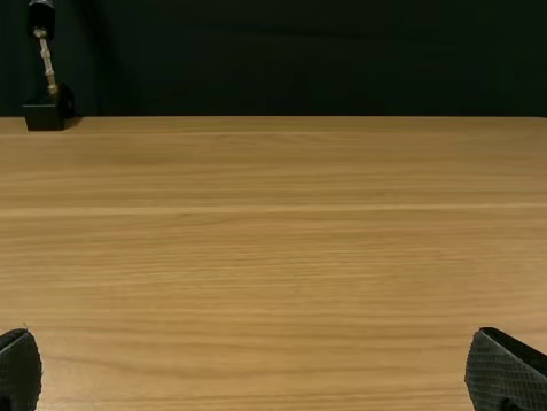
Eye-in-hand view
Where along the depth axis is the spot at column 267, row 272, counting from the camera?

The spot at column 267, row 272 sits about 34.8 centimeters away.

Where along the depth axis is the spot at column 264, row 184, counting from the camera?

The spot at column 264, row 184 sits about 46.2 centimeters away.

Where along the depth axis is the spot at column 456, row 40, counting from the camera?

The spot at column 456, row 40 sits about 66.8 centimeters away.

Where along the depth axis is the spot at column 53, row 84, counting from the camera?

The spot at column 53, row 84 sits about 57.1 centimeters away.

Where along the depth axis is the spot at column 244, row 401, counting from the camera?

The spot at column 244, row 401 sits about 25.5 centimeters away.

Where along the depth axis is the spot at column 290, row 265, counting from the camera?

The spot at column 290, row 265 sits about 35.7 centimeters away.

